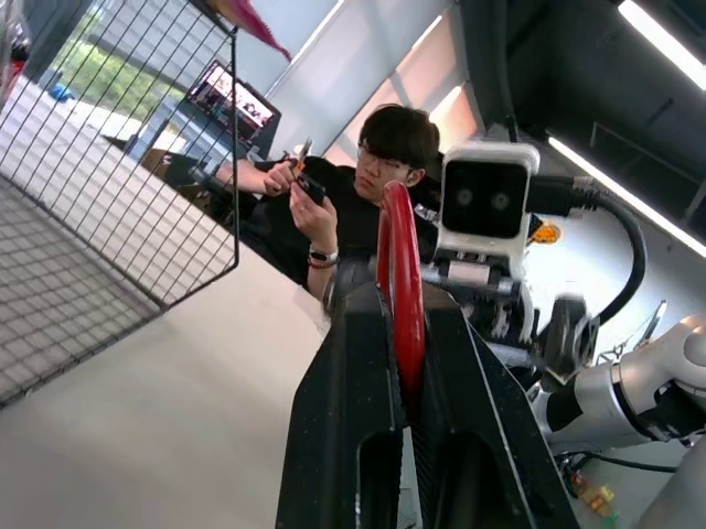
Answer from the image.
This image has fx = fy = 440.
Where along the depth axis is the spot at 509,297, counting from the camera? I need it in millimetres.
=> Roughly 200 mm.
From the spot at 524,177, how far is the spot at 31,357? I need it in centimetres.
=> Roughly 26.6 cm.
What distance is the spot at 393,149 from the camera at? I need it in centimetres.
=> Roughly 99.4 cm.
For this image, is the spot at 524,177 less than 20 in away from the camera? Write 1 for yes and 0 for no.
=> 1
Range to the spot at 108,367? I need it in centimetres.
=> Roughly 26.2 cm.
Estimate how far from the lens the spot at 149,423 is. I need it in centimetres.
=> Roughly 24.8 cm.
